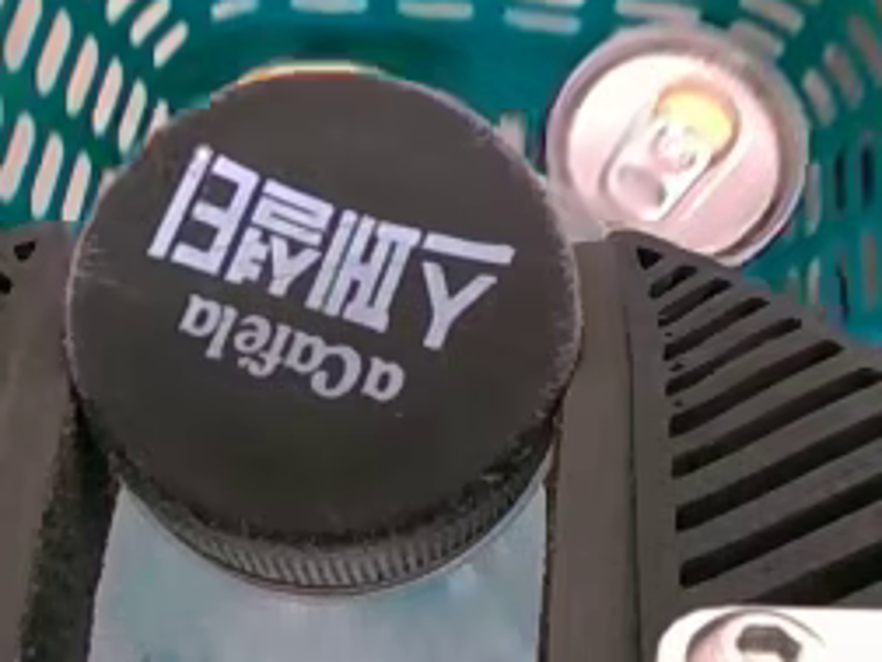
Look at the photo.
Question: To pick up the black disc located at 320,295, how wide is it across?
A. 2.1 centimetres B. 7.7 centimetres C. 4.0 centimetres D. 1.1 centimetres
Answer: C. 4.0 centimetres

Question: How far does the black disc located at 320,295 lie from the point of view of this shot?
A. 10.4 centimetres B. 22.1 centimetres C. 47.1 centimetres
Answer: A. 10.4 centimetres

